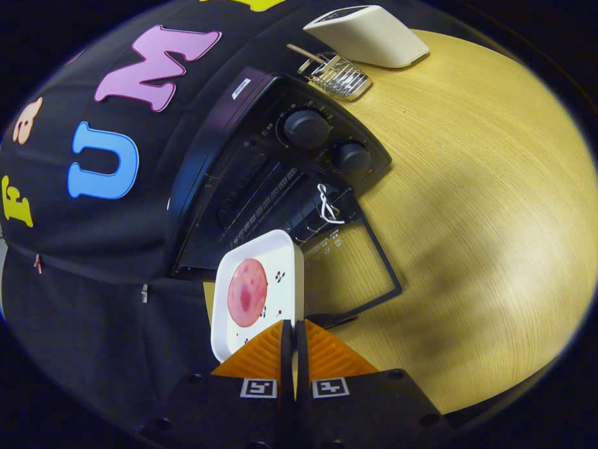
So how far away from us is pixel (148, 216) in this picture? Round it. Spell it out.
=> Seventy centimetres
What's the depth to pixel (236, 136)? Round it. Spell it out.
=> Fifteen centimetres
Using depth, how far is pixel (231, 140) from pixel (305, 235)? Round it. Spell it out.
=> Eighteen centimetres
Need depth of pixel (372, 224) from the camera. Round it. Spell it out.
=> Twenty-six centimetres
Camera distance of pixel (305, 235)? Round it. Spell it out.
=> Twenty-nine centimetres
